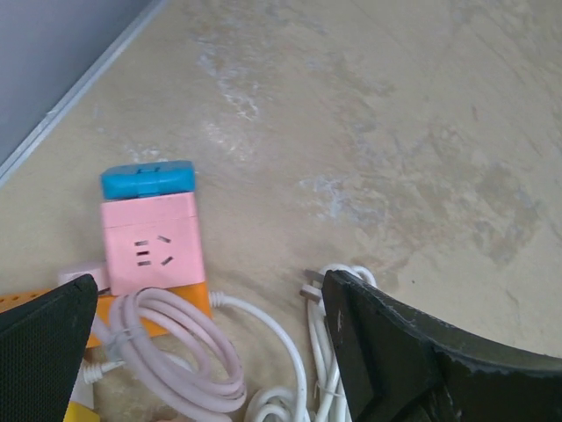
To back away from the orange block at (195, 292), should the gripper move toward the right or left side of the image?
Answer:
right
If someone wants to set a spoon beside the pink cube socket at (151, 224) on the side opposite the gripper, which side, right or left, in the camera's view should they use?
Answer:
left
